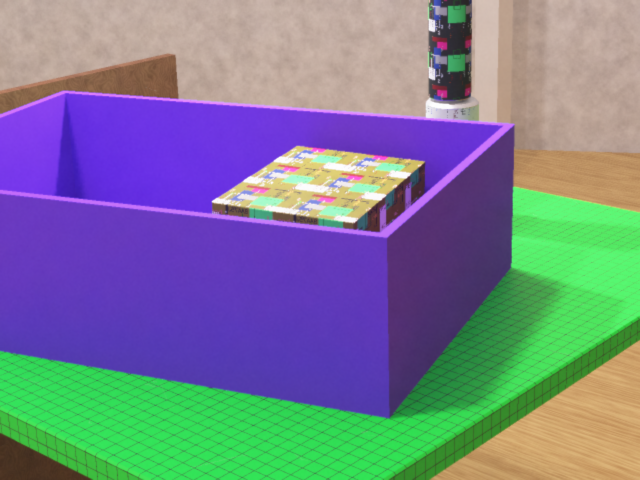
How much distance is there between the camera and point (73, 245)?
1.202m

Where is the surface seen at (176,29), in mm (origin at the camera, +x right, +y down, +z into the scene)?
(-567, -832, 4994)

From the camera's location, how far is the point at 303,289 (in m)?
1.113

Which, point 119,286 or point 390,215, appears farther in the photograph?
point 390,215

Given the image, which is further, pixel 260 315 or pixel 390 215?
pixel 390 215

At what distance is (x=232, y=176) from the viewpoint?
1.566m

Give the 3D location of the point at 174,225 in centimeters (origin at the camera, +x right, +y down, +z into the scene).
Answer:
(-13.2, -1.3, 114.7)

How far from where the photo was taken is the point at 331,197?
1322mm

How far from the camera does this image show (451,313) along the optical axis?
4.137 ft

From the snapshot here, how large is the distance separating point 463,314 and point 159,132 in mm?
500

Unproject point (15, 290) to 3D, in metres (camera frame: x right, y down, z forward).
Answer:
(-0.301, 0.050, 1.249)

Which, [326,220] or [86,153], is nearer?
[326,220]

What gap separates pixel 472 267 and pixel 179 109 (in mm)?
459

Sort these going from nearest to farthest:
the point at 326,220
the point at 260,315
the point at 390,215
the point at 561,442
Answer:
1. the point at 260,315
2. the point at 326,220
3. the point at 390,215
4. the point at 561,442

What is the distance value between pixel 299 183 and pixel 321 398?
303 mm

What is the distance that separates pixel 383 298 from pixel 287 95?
3.951 meters

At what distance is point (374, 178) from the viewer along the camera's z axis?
54.27 inches

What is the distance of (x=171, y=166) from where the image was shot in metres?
1.598

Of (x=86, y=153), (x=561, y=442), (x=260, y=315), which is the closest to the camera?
(x=260, y=315)

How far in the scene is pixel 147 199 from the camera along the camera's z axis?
5.344ft

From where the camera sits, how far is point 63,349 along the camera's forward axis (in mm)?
1248

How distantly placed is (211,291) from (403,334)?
0.179m

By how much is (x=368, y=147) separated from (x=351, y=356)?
1.380 ft
